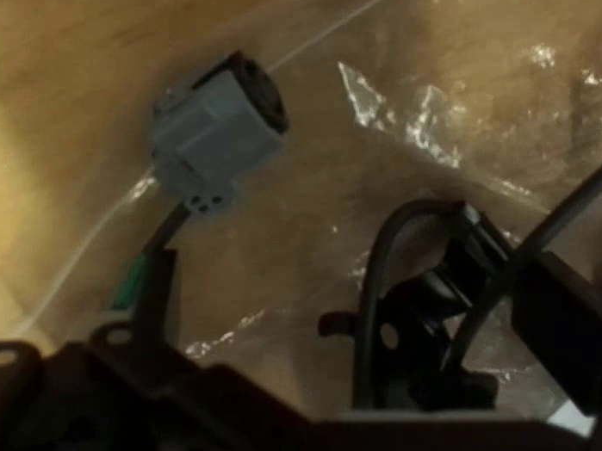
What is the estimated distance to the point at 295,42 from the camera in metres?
0.14

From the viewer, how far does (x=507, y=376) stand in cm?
20.6

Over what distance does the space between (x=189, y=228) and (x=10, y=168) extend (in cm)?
4.5

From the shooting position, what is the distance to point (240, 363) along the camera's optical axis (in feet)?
0.59

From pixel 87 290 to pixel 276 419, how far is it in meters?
0.09

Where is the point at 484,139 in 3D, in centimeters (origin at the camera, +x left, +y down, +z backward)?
(-4.7, -2.2, -16.7)

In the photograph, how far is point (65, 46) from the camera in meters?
0.13

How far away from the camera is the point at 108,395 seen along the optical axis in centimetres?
10.8

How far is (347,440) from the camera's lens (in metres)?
0.08

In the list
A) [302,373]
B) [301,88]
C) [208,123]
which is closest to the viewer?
[208,123]

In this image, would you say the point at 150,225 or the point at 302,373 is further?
the point at 302,373

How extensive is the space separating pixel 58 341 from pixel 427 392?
9.7 centimetres

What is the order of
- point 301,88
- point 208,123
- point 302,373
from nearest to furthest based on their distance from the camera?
point 208,123 → point 301,88 → point 302,373

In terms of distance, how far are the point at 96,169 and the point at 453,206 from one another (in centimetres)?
9.1

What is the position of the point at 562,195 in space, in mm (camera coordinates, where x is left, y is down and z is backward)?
(-71, -8, -180)

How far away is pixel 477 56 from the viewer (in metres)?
0.16

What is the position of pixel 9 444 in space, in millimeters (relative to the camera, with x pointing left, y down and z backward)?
(42, 32, -88)

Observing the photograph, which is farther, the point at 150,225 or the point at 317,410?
the point at 317,410

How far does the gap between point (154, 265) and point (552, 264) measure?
0.09 metres

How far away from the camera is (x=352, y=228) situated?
6.65 inches

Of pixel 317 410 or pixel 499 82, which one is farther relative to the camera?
pixel 317 410

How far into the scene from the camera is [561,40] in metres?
0.16
